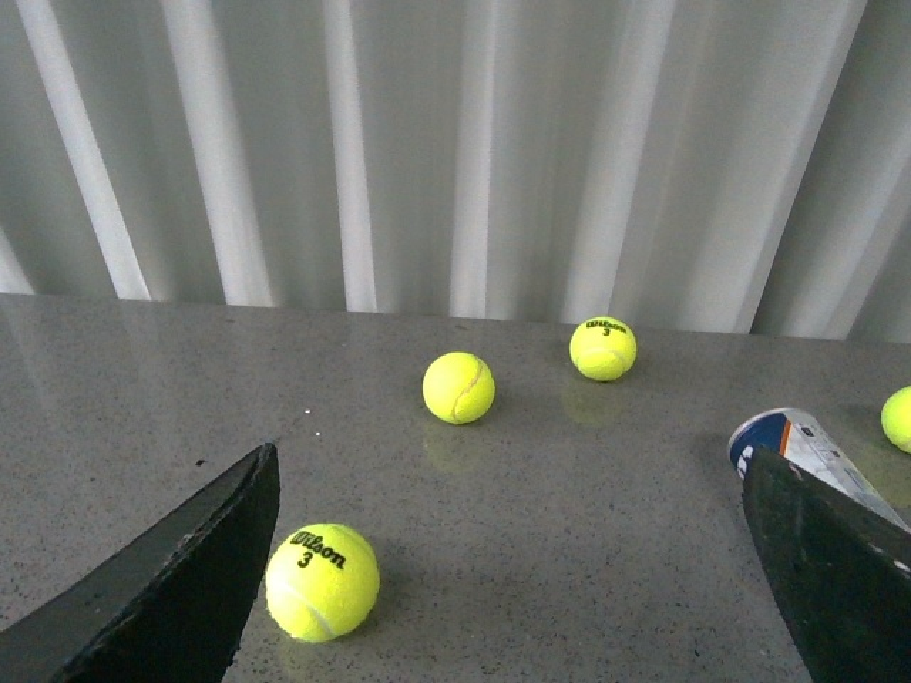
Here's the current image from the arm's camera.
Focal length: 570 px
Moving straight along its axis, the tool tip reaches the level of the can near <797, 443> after 224 mm.
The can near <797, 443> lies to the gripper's right.
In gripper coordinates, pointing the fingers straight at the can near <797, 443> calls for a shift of 226 mm right and 178 mm down.
